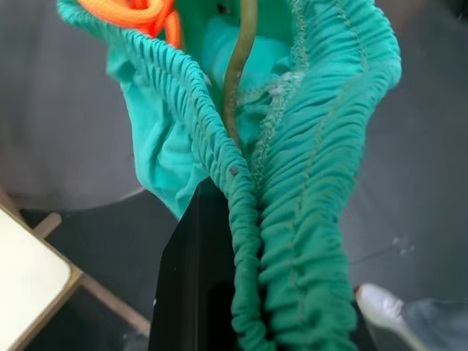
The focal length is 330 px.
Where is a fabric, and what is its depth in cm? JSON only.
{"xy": [323, 62], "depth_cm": 8.6}
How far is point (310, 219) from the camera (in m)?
0.061
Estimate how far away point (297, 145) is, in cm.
7.1
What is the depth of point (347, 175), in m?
0.065
